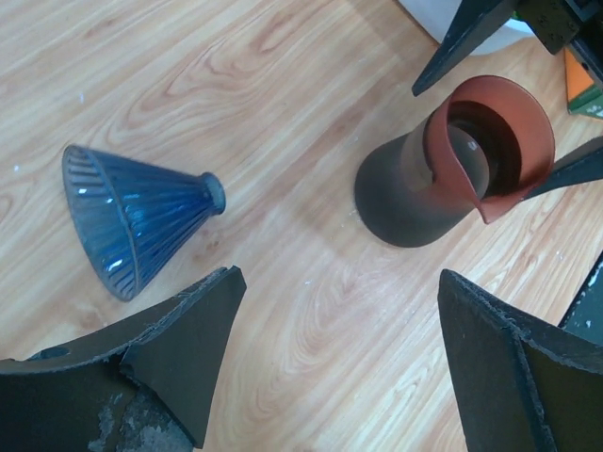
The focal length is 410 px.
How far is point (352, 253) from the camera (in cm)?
32.7
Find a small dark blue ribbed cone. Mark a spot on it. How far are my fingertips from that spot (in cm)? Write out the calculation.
Where the fingertips would meet: pixel (335, 277), depth ~ 14.9 cm
Small dark blue ribbed cone: pixel (141, 204), depth ~ 22.1 cm
Forward = object depth - fingertip depth = 22.1 - 14.9 = 7.2 cm
Right of the fingertips ~ -10.6 cm
Down from the fingertips ~ -3.1 cm
Distance = sqrt(forward**2 + right**2 + down**2) = sqrt(7.2**2 + (-10.6)**2 + (-3.1)**2) = 13.2 cm
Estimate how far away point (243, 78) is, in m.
0.326
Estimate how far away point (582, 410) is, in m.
0.062
